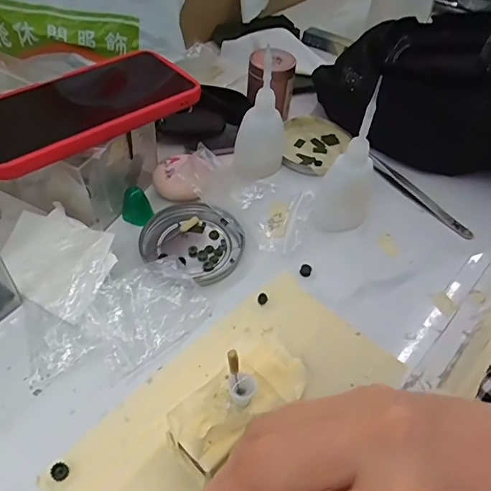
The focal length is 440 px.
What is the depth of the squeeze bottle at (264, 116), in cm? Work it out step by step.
Edges: (269, 46), (245, 179)
True size ≈ 11.2 cm
Size in the image = √((269 − 245)² + (179 − 46)²) = 135 px
Distance = focal length × true size ÷ size in the image = 440 × 11.2 ÷ 135 = 36.5 cm
